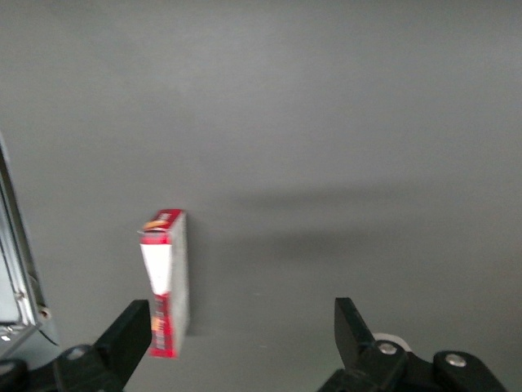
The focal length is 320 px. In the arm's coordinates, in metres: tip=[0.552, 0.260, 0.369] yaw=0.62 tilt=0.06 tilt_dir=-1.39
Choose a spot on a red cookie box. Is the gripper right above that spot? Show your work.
Red cookie box: at (165, 281)
Spot straight below the gripper: (260, 182)
Gap right in the picture ≈ -0.136 m
Gap up in the picture ≈ -0.124 m
Picture right, in the arm's axes = (cos(yaw), sin(yaw)) = (cos(0.62), sin(0.62)) = (0.814, 0.581)
Picture up, in the arm's axes = (-sin(yaw), cos(yaw)) = (-0.581, 0.814)
Move = gap right × picture right + gap up × picture up = -0.136 × (0.814, 0.581) + (-0.124) × (-0.581, 0.814) = (-0.039, -0.180) m
Target = tip + move = (0.552, 0.260) + (-0.039, -0.180) = (0.513, 0.080) m
Distance to move = √((-0.039)² + (-0.180)²) = 0.184 m
Lined up (within 0.02 m)? 0.184 ≥ 0.02, so no
